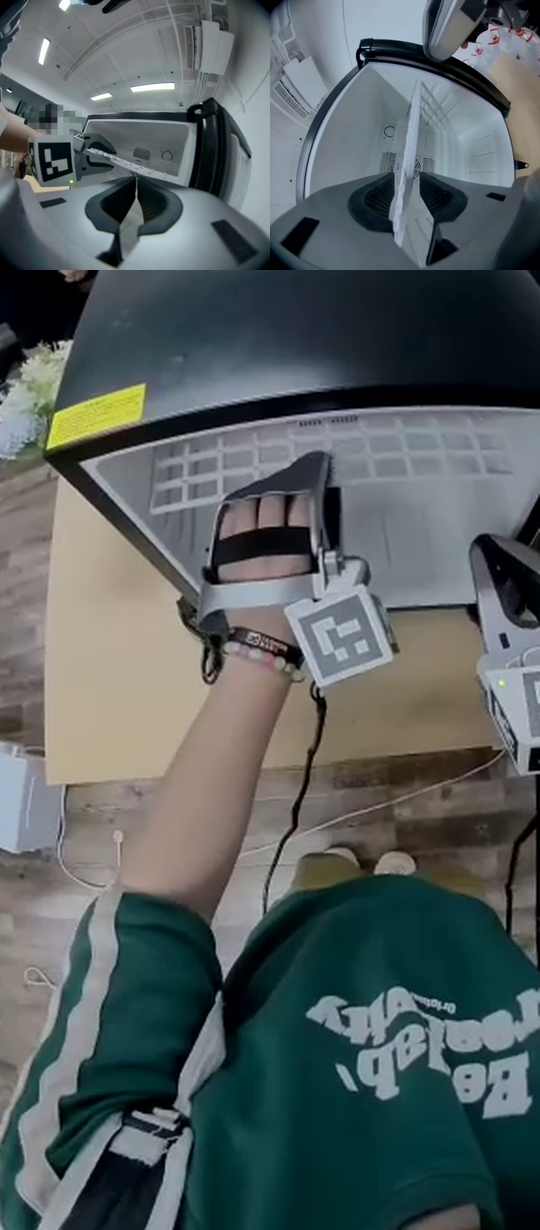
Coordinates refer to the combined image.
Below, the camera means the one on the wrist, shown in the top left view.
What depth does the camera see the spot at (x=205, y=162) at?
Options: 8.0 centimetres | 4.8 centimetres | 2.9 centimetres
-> 8.0 centimetres
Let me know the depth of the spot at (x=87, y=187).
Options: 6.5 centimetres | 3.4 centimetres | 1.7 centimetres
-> 6.5 centimetres
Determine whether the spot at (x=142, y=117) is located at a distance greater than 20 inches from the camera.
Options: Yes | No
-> No
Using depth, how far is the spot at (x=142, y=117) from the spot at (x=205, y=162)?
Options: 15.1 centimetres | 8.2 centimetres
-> 15.1 centimetres
